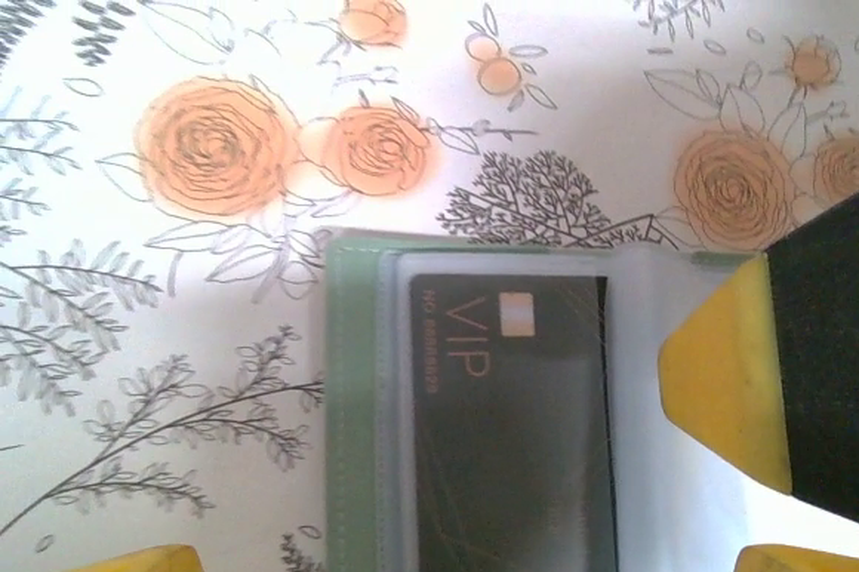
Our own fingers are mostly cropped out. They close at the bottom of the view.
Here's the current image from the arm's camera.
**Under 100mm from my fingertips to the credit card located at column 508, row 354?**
Yes

